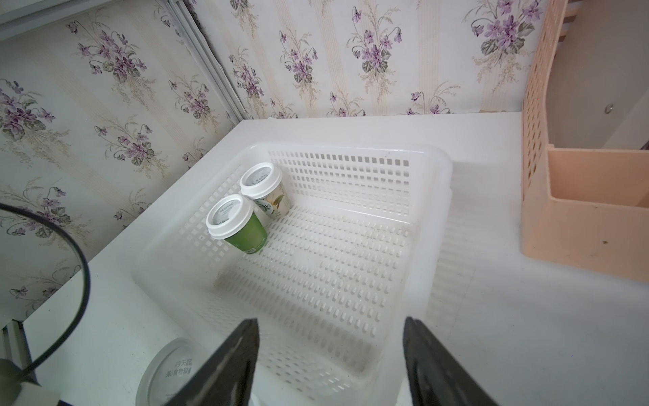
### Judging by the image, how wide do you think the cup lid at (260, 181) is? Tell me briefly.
The span of the cup lid at (260, 181) from edge to edge is 2.7 in.

